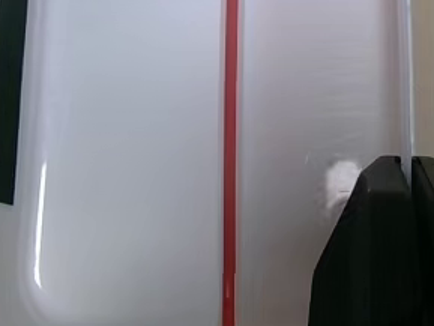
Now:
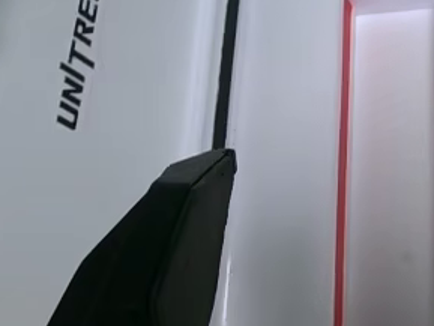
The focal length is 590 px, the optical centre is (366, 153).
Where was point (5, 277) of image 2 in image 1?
out of view
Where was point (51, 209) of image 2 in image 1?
out of view
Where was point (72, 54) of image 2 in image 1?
out of view
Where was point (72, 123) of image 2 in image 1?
out of view
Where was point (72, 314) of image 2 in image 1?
on the gripper
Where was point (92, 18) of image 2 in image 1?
out of view
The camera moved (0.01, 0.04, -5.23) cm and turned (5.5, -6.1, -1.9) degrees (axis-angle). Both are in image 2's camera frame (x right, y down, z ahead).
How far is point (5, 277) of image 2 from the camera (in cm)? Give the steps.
Same point in image 1: out of view, so can't triangulate
Estimated depth ~ 16.1 cm
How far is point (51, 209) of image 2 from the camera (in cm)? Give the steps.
Same point in image 1: out of view, so can't triangulate
Estimated depth ~ 17.4 cm
